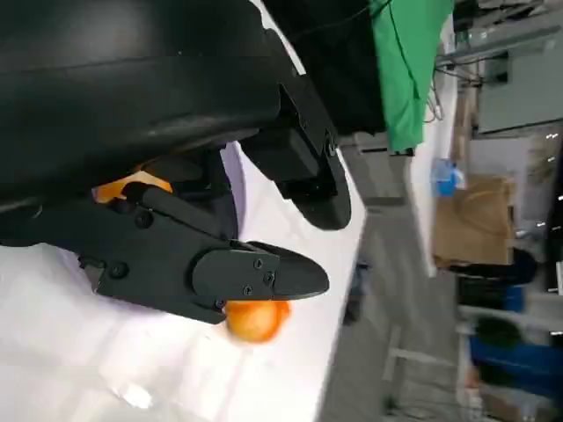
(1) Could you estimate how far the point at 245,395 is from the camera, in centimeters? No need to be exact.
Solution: 42cm, roughly.
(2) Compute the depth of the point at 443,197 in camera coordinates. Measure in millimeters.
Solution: Roughly 1219mm.
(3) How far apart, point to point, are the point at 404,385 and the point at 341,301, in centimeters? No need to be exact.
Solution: Somewhere around 316cm.
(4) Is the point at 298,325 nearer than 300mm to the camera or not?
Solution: No.
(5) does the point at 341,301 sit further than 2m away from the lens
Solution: No.
